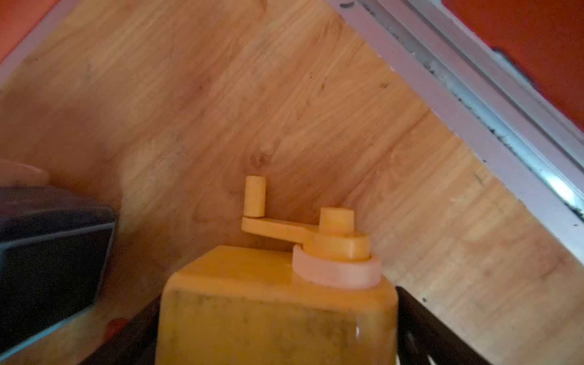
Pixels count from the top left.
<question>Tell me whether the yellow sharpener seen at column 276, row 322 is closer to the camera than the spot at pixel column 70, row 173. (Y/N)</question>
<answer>Y.</answer>
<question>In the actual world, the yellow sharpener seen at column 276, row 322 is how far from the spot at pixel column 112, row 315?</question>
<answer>About 118 mm.</answer>
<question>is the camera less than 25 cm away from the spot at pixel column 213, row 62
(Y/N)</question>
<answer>Y.</answer>
